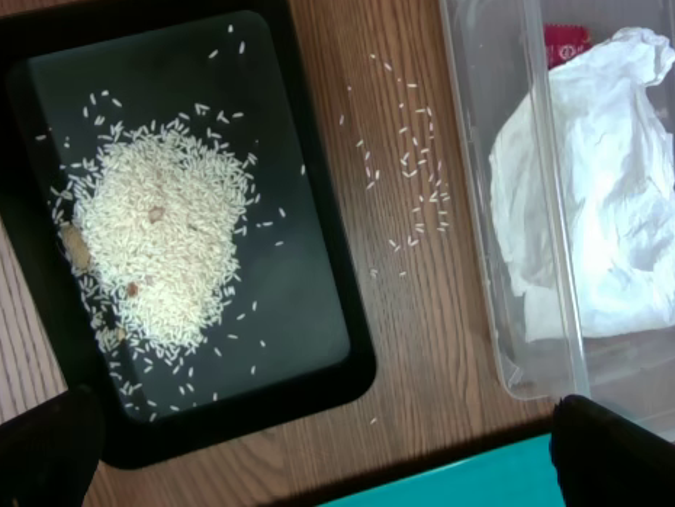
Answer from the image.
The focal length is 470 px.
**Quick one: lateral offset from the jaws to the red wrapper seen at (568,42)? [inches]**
Best guess: 5.9 inches to the right.

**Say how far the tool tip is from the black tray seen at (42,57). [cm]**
29.8 centimeters in a straight line.

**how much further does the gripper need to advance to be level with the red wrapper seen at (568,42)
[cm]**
It's 24.8 centimeters.

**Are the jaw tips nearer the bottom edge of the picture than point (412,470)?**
No.

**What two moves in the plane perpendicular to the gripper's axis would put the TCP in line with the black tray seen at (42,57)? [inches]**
Go 6.9 inches to the left and 2.0 inches up.

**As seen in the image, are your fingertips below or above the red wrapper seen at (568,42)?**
The fingertips appear below the red wrapper seen at (568,42) in the image.

